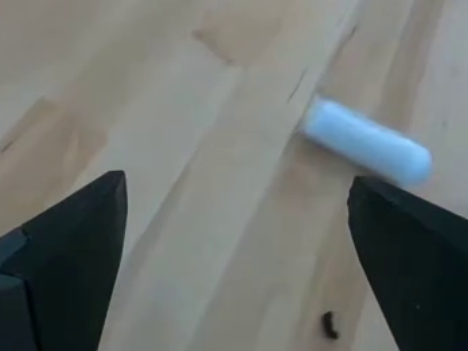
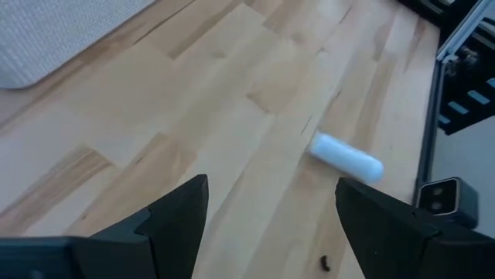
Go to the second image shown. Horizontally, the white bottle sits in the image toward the right.
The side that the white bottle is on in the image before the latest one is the right.
